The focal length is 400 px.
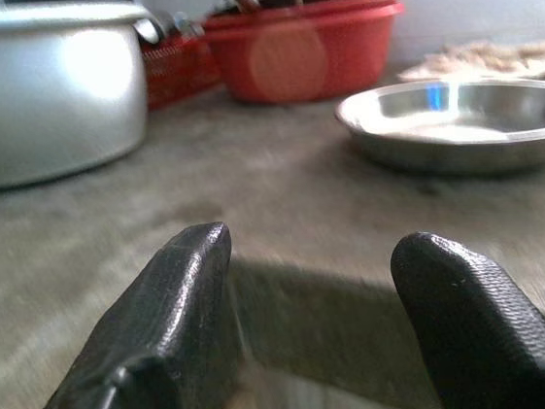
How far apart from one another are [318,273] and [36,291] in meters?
0.13

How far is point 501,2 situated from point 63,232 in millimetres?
634

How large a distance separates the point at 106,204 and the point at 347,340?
18.8 cm

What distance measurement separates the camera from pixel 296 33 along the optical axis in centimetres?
41.6

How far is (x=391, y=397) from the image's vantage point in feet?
0.62

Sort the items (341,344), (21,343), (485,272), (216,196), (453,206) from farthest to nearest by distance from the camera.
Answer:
(216,196) → (453,206) → (341,344) → (21,343) → (485,272)

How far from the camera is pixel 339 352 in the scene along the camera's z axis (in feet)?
0.62

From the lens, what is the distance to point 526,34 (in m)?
0.56

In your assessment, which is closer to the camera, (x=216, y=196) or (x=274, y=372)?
(x=274, y=372)

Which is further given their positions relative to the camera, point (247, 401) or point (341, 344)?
point (247, 401)

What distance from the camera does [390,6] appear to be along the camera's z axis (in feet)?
1.45

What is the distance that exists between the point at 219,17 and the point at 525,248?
39.7cm

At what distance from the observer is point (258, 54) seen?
0.44 metres

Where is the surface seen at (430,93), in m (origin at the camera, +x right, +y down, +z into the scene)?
(0.133, -0.093, 0.325)

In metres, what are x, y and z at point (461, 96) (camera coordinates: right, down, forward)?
(0.155, -0.088, 0.315)

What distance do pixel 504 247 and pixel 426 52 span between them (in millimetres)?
547

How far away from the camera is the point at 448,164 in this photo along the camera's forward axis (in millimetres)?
225

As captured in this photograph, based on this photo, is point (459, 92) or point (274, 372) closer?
point (274, 372)

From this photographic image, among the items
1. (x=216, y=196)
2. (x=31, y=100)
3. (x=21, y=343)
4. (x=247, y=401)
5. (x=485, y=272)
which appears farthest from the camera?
(x=31, y=100)

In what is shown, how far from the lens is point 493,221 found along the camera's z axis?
18.9 centimetres

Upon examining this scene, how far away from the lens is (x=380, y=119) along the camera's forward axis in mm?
325

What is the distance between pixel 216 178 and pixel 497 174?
0.612 feet

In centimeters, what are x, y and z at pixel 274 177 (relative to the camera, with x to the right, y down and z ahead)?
(0.2, -1.9, 28.0)
